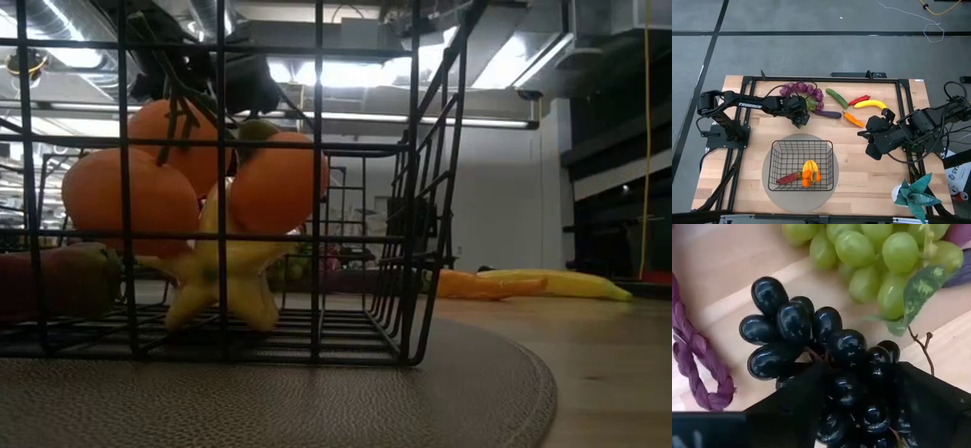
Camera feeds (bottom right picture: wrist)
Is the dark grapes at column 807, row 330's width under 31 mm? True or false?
True.

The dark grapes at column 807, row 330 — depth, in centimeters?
11.0 cm.

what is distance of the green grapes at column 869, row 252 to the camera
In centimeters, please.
11.7 cm.

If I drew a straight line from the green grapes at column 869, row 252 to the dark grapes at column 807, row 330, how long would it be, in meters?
0.058 m.

